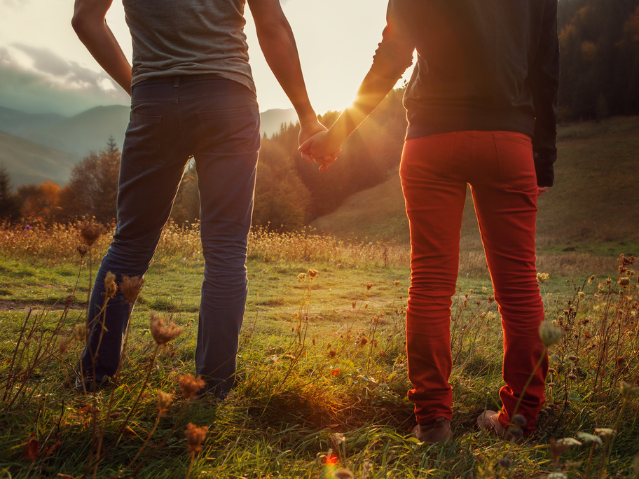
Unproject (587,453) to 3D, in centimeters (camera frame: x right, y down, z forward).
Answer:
(103, 82, 142)

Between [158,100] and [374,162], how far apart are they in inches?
1807

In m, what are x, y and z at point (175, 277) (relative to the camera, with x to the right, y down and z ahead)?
(-2.20, 0.58, 5.75)

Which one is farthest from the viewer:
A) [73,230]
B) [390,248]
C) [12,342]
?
[390,248]

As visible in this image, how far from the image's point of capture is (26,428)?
3.53ft

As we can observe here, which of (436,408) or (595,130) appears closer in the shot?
(436,408)

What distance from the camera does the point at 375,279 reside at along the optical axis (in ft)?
23.6

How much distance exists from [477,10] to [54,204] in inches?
1892

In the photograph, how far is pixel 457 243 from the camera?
5.14 ft

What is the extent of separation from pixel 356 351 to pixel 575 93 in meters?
58.7

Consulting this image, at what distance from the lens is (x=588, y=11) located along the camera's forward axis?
5522cm

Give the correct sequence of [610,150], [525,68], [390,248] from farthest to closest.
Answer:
[610,150] → [390,248] → [525,68]

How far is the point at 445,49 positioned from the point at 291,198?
2816 centimetres

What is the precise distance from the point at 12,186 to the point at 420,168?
53642mm

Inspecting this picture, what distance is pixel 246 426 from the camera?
1413 millimetres

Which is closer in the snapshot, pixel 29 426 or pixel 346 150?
pixel 29 426

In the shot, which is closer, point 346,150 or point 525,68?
point 525,68

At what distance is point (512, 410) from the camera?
1.46 m

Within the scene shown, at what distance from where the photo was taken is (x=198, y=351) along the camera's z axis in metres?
1.54

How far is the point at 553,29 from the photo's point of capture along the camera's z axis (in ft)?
4.98

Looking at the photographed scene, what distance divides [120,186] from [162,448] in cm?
104

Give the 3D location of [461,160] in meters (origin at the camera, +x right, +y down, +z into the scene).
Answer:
(0.54, -0.30, 1.42)

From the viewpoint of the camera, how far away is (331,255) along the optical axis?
9.30 meters
